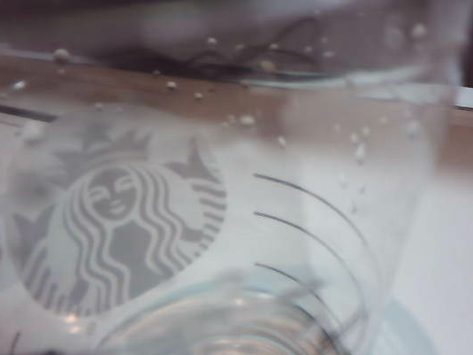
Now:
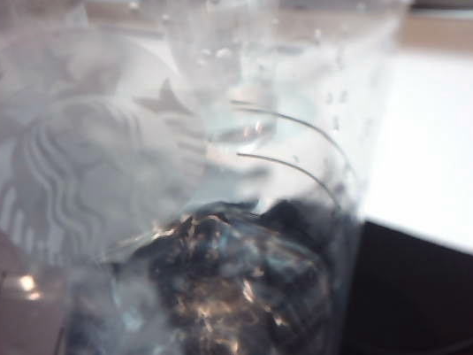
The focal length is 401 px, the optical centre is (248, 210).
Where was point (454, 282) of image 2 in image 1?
out of view
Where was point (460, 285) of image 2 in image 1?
out of view
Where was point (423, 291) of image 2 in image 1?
out of view
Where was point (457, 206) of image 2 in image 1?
out of view
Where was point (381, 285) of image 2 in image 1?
out of view
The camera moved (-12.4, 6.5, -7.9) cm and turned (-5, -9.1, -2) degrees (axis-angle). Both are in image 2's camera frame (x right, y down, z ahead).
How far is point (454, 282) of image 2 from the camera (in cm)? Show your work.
Same point in image 1: out of view, so can't triangulate
Estimated depth ≈ 18.3 cm
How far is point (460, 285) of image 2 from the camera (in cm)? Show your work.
Same point in image 1: out of view, so can't triangulate
Estimated depth ≈ 18.2 cm
